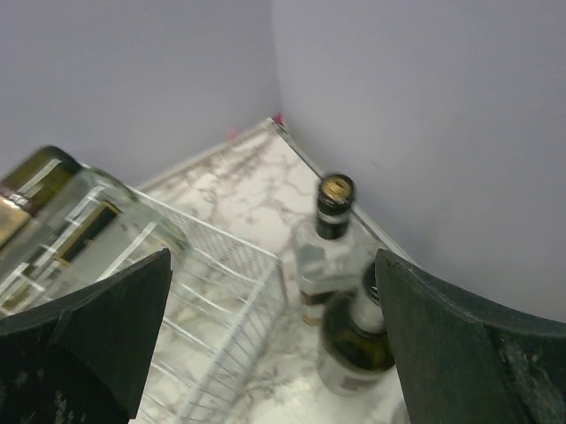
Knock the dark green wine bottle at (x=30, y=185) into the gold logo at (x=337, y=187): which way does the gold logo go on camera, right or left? right
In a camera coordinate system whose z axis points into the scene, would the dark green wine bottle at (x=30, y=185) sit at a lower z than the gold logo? no
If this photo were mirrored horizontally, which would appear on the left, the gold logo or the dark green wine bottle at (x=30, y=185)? the gold logo
